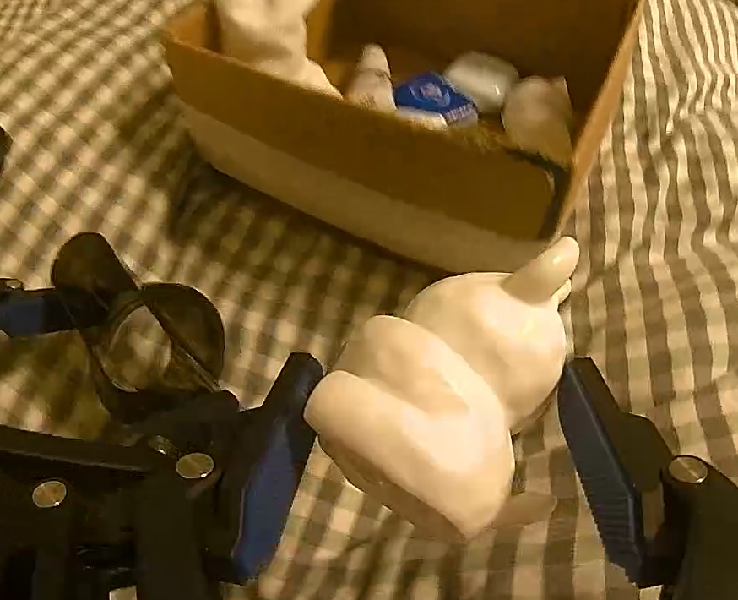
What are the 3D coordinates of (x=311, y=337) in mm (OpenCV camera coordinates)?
(-29, 19, 258)

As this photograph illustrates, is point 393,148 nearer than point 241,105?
Yes

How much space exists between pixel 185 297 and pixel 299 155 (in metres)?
0.098

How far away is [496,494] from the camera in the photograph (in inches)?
3.62

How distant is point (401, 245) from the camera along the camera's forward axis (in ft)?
0.852

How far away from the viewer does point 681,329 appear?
19.6 cm

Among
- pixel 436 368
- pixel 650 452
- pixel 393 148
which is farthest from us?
pixel 393 148

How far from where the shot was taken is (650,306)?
219 millimetres

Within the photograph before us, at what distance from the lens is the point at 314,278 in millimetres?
277

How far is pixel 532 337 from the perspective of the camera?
0.341 feet

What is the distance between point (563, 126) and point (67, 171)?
11.14 inches

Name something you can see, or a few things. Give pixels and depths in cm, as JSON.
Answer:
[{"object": "white rabbit figurine", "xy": [443, 391], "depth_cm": 9.5}, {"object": "white sock", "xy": [270, 19], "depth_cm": 24.7}, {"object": "blue-labelled packet", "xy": [435, 100], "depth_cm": 30.9}]

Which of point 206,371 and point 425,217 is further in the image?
point 425,217

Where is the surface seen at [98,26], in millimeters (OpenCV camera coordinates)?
(-194, -177, 288)

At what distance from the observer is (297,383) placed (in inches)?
4.11

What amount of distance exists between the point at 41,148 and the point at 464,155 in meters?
0.236

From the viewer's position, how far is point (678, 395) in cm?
17.1

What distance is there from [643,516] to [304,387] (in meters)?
0.068
